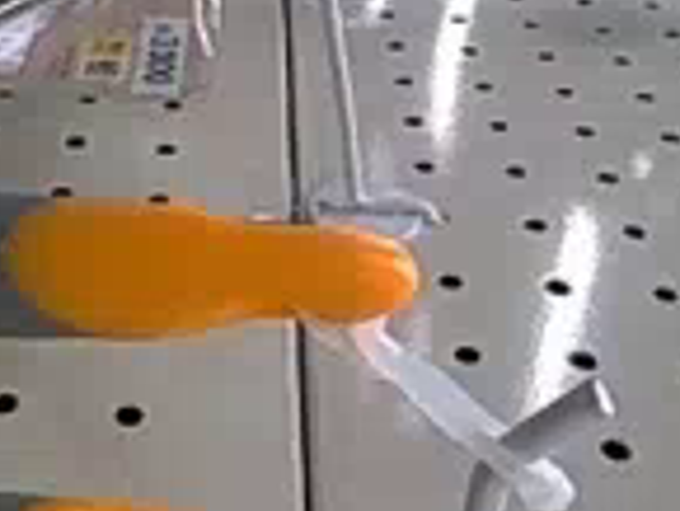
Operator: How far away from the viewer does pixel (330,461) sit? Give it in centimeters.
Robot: around 22.9 cm
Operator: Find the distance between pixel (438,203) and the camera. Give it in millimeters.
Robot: around 318 mm
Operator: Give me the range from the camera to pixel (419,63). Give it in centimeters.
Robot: around 39.3 cm
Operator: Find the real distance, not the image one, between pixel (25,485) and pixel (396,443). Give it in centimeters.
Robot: around 8.3 cm
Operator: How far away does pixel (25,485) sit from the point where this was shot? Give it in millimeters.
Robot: around 209 mm
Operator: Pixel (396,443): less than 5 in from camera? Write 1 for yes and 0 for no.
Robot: 0
